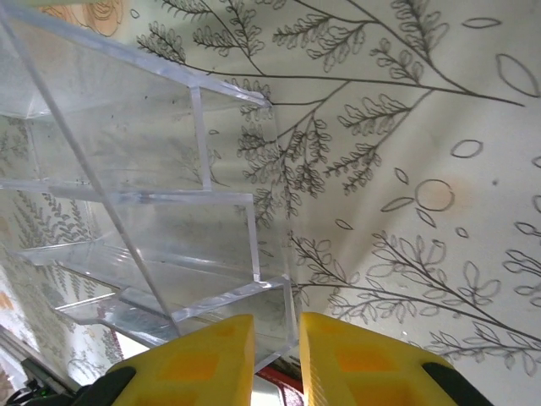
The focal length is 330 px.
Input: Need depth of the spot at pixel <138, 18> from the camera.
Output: 11.8cm.
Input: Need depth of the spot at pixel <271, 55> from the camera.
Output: 9.5cm.
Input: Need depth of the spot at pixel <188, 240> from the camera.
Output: 13.3cm.
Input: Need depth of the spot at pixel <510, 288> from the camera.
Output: 8.2cm.
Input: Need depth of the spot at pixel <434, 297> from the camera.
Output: 9.5cm.
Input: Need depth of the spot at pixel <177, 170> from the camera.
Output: 12.0cm.
